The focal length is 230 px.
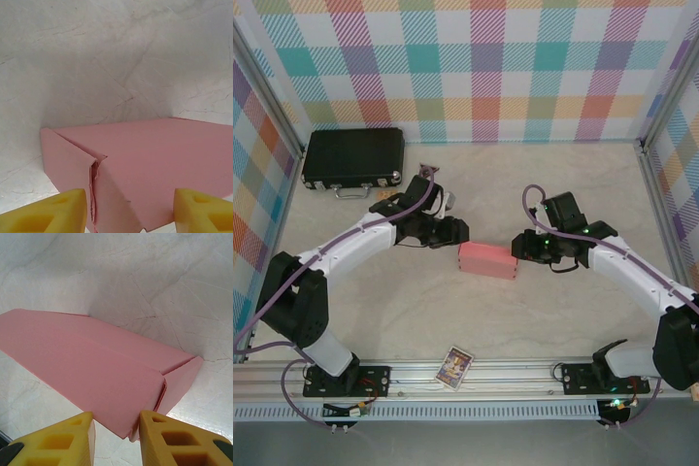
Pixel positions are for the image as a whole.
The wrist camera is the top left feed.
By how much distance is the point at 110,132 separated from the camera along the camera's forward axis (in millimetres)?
178

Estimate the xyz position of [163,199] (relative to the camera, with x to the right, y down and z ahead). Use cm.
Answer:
(2.1, 3.7, 9.9)

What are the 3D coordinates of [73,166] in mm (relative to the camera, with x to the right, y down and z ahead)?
(-26, 30, 137)

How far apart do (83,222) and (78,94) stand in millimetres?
136

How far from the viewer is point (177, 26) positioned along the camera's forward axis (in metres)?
0.262

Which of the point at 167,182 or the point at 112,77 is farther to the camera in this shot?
the point at 112,77

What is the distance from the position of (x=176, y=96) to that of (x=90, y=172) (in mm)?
186

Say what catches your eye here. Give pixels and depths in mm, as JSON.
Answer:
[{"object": "box", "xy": [176, 161], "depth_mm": 128}]

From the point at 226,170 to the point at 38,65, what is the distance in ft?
0.526

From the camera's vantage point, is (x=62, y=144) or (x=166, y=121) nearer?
(x=62, y=144)

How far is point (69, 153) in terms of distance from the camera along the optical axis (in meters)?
0.140

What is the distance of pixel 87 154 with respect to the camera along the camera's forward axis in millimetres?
123

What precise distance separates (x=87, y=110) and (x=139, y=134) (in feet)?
0.215

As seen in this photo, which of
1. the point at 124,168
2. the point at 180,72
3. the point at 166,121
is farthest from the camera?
the point at 180,72

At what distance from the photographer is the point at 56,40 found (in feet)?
0.632

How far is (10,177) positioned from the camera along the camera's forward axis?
18.4 centimetres

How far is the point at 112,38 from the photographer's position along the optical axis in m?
0.219

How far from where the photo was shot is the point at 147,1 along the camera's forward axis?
0.776ft
